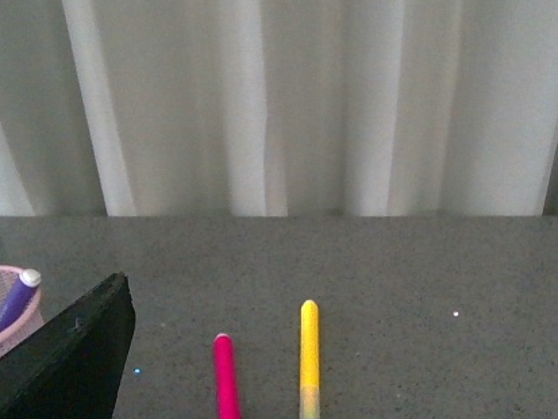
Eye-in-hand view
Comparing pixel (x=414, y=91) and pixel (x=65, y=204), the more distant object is pixel (x=65, y=204).
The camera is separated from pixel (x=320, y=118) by 62.4cm.
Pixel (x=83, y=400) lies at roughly 8.6cm from the camera.
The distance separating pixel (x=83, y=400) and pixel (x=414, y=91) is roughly 53.9cm.
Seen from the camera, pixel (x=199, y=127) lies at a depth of 65.0cm.
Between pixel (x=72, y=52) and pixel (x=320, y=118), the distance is 27.8cm.
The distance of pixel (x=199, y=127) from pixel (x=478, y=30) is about 33.7cm.
